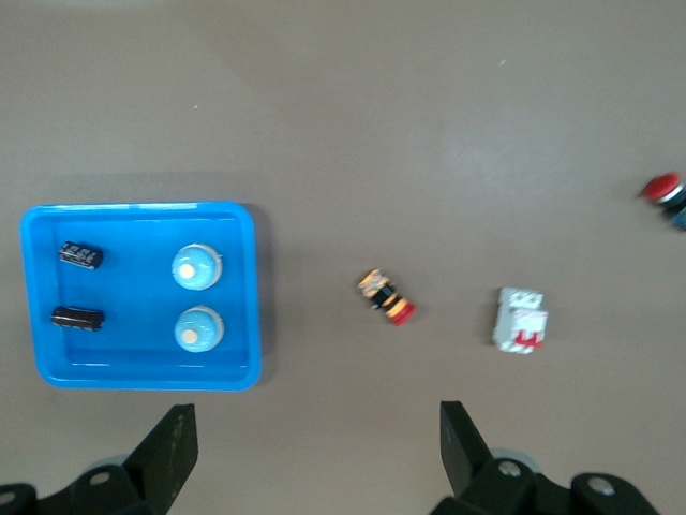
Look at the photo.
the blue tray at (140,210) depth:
55.1 cm
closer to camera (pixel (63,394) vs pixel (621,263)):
Pixel (621,263)
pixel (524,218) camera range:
54.6 cm
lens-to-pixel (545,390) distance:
57.5 cm
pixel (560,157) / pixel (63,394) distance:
79.6 cm
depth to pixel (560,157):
53.2 cm
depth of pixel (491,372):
57.8 cm
